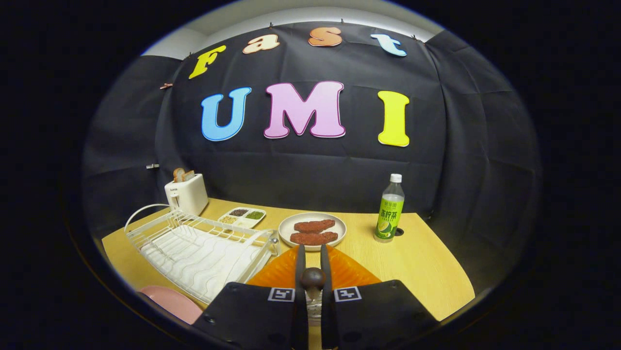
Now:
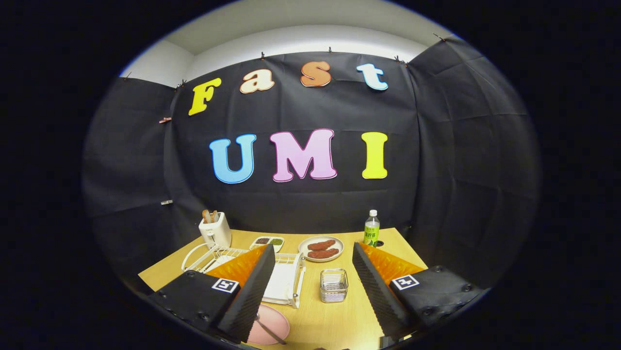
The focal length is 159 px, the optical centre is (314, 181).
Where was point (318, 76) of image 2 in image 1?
[328, 38]
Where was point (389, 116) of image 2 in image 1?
[409, 80]
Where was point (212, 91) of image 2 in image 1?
[215, 56]
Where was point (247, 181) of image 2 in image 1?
[234, 138]
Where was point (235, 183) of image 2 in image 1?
[221, 140]
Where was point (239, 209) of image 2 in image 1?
[223, 173]
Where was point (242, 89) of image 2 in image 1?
[245, 50]
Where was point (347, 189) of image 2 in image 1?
[357, 154]
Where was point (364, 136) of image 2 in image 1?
[380, 94]
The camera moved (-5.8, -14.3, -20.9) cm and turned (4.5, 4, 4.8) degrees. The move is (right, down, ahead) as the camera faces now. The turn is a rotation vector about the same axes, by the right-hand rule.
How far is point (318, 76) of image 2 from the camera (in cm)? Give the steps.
Same point in image 1: (328, 38)
Lens distortion: too large to triangulate
Estimated depth ≈ 79.2 cm
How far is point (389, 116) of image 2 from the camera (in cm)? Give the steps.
Same point in image 1: (409, 80)
Lens distortion: too large to triangulate
Estimated depth ≈ 83.3 cm
